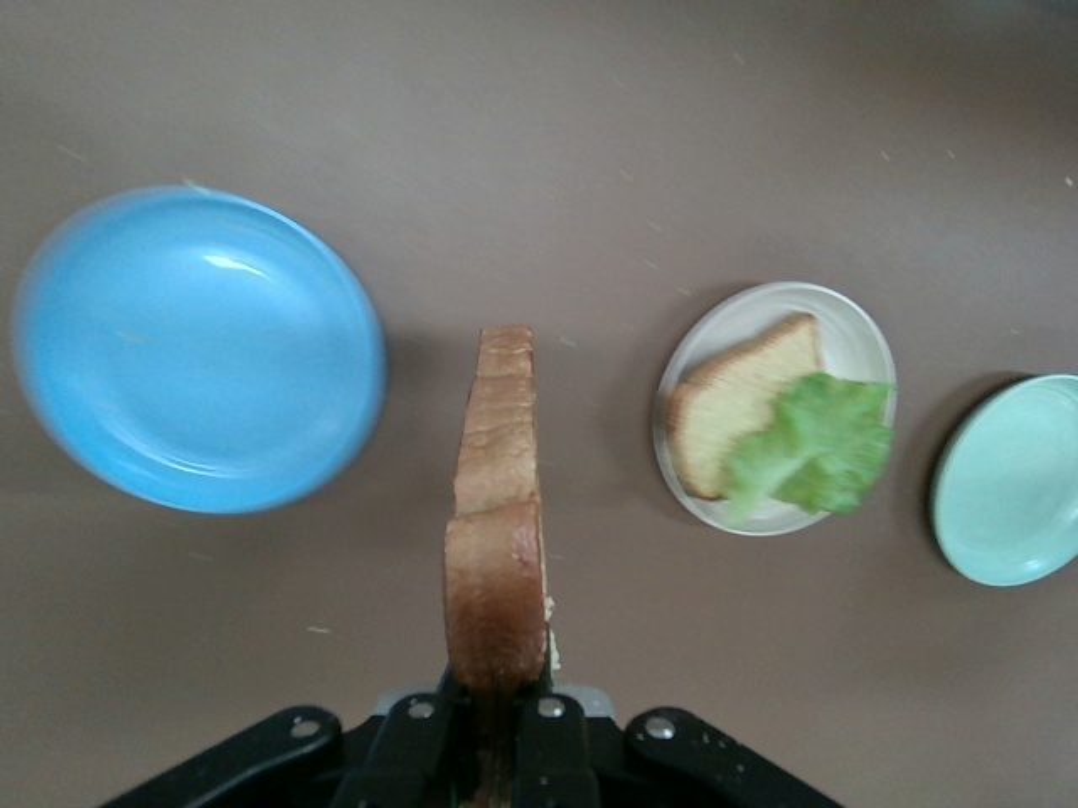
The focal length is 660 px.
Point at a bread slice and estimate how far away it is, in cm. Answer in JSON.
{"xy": [725, 403], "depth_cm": 46.9}
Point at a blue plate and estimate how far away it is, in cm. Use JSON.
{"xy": [199, 354], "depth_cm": 40.9}
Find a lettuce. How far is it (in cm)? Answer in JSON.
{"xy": [821, 453], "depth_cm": 48.9}
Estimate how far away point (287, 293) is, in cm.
40.8
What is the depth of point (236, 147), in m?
0.390
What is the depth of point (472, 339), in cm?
45.2
